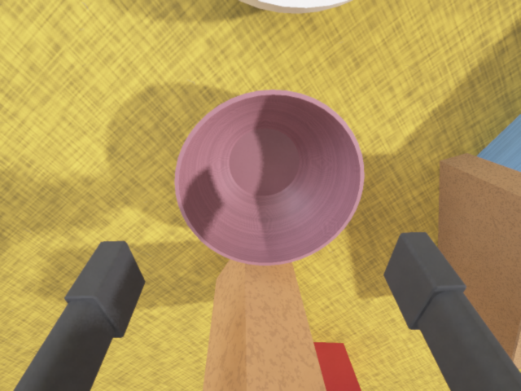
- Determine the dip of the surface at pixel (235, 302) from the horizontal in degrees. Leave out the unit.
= 90
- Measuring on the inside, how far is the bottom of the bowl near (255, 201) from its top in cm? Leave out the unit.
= 4
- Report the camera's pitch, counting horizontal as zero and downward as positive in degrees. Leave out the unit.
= 64
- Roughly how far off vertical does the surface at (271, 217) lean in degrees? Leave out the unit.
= 39
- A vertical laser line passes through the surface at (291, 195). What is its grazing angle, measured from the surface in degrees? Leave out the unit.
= 46
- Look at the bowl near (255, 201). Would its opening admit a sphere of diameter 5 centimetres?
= Yes
